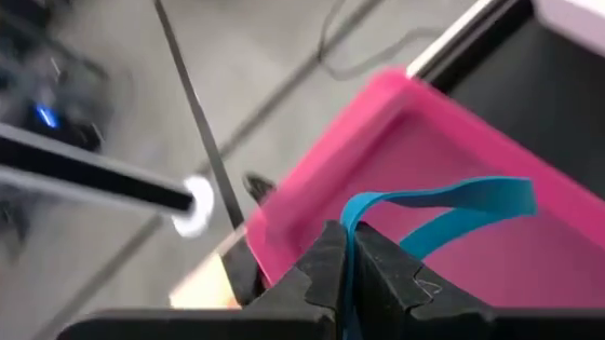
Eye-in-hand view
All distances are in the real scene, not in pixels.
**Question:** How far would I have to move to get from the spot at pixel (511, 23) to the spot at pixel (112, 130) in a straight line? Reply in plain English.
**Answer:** The distance of the spot at pixel (511, 23) from the spot at pixel (112, 130) is about 2.85 m.

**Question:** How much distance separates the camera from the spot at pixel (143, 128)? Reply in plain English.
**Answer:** From the lens, the spot at pixel (143, 128) is about 2.38 m away.

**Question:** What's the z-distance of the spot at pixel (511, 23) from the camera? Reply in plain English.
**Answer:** The depth at the spot at pixel (511, 23) is 0.28 m.

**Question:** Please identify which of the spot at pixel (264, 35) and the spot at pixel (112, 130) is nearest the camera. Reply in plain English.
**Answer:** Weighing the spot at pixel (264, 35) against the spot at pixel (112, 130) for camera distance, the nearer is the spot at pixel (264, 35).

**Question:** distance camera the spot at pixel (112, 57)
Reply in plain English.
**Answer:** The camera sees the spot at pixel (112, 57) at a depth of 3.08 m.

